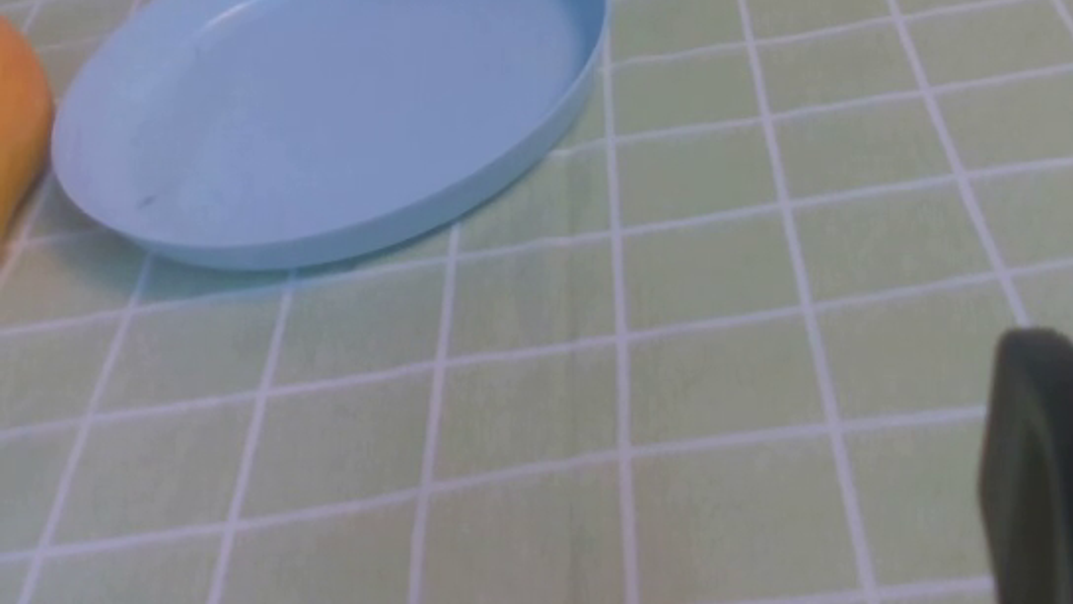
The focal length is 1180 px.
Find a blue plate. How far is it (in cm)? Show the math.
Pixel: (338, 74)
Endpoints: (58, 180), (606, 5)
Size in the image = √((606 - 58)² + (180 - 5)²) = 575 px
True size ≈ 18.0 cm
Distance = focal length × true size / size in the image = 1180 × 18.0 / 575 = 36.9 cm
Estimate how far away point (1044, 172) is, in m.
0.33
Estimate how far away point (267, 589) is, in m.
0.26
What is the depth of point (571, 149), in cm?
36.1
